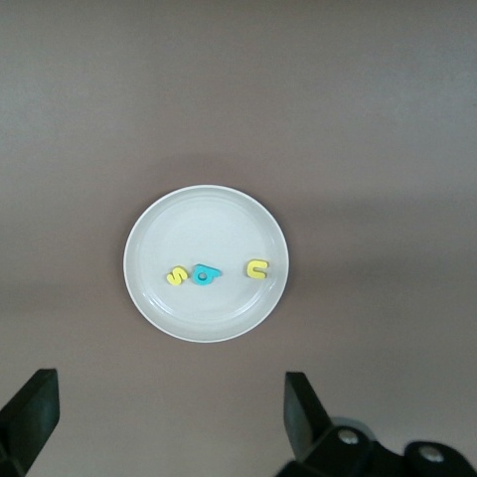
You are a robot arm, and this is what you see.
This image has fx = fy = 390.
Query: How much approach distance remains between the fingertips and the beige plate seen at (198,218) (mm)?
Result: 315 millimetres from the fingertips.
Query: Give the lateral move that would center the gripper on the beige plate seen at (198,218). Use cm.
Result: 1 centimetre to the right, more or less.
